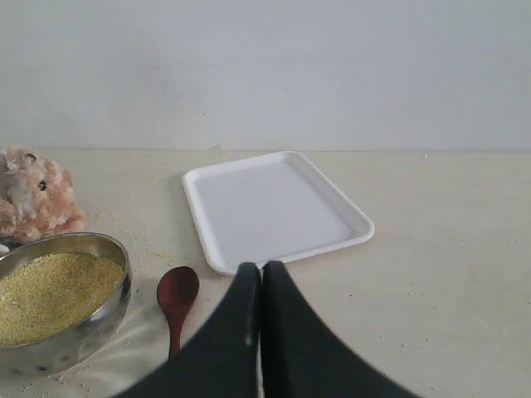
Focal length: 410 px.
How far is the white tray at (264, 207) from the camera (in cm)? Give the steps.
True span ≈ 19.7 cm
Edge pixels: (195, 225), (343, 194)
Span in the image = √((343 − 195)² + (225 − 194)²) = 151 px
Depth = focal length × true span ÷ span in the image = 410 × 19.7 ÷ 151 = 53.5 cm
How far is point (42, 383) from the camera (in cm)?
33.0
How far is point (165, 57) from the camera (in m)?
0.64
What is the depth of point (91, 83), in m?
0.68
